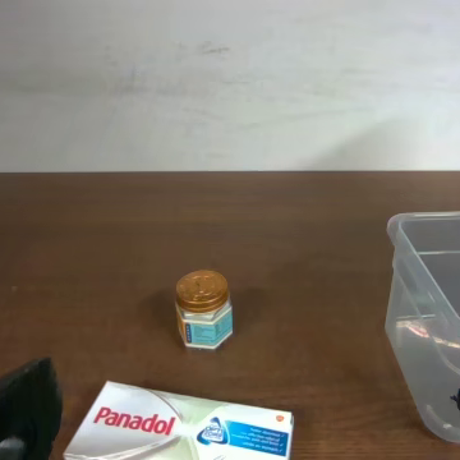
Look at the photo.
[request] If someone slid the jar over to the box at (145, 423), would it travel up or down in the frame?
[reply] down
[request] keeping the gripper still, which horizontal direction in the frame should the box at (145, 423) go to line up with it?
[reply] right
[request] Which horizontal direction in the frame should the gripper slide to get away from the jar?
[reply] right
